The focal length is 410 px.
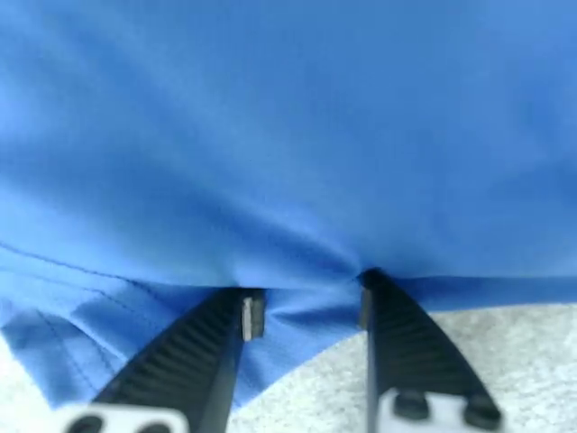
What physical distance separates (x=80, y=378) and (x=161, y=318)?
1.31 inches

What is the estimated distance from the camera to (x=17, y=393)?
150mm

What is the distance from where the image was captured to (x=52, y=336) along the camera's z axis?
126mm

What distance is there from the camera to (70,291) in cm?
11.9

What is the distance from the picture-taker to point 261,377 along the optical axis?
13.5 centimetres

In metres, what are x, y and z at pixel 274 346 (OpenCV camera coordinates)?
(-0.002, 0.042, 0.130)

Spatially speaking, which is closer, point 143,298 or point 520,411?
point 143,298

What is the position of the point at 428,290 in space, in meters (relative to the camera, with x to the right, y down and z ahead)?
(0.044, 0.023, 0.122)

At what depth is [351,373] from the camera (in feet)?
0.50

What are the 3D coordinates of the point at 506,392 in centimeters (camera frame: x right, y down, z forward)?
(9.5, 7.6, 17.3)

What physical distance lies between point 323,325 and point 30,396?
11.5 cm

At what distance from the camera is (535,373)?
16.5 centimetres

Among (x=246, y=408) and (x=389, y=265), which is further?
(x=246, y=408)

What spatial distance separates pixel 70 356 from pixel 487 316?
13.5 cm

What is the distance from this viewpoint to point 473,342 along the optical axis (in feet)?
0.48

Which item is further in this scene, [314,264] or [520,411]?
[520,411]

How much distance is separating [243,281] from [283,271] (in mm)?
12

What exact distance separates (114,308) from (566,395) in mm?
192

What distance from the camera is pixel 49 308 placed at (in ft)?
0.40

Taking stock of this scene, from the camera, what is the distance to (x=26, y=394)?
0.15 metres

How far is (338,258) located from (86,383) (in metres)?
0.09
